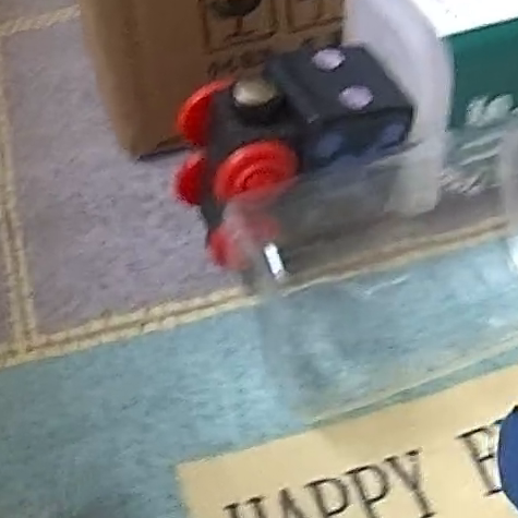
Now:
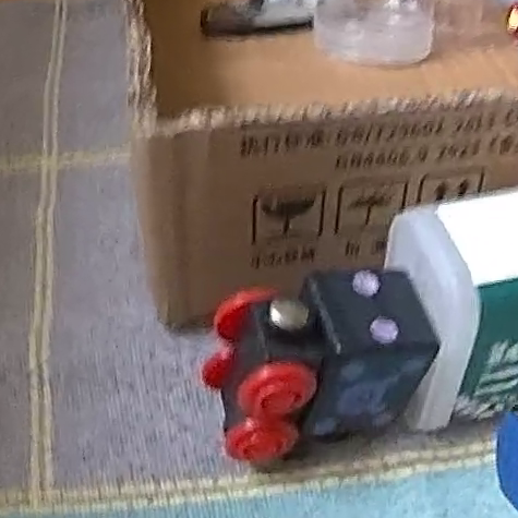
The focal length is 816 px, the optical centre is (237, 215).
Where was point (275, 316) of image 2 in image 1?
[240, 96]
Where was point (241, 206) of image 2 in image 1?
[189, 8]
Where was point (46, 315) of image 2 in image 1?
[7, 169]
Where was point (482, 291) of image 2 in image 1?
[450, 42]
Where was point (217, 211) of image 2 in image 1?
[165, 15]
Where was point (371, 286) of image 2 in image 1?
[334, 60]
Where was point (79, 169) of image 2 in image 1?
[22, 33]
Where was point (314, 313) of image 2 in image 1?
[280, 89]
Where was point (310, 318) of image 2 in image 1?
[277, 94]
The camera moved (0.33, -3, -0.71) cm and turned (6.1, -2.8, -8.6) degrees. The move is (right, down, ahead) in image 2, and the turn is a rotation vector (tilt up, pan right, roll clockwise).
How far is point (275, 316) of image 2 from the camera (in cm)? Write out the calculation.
Same point in image 1: (240, 96)
Lens distortion: small
Without the rotation = (240, 96) rotated by (-6.1, 2.8, 8.6) degrees = (291, 188)
Disparity in y = 188 - 316 = -128 px
Pixels from centre = 188 - 215 = -27 px
Depth = (focal length × move down - pixels from centre × move ahead) / disparity = (816 × (-3) - (-27) × (-0.71)) / (-128) = (-2448 - 19.17) / (-128) = -2467.17 / (-128) = 19.3 cm
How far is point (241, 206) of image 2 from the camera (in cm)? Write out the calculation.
Same point in image 1: (189, 8)
Lens distortion: too large to triangulate
Estimated depth ≈ 22.0 cm
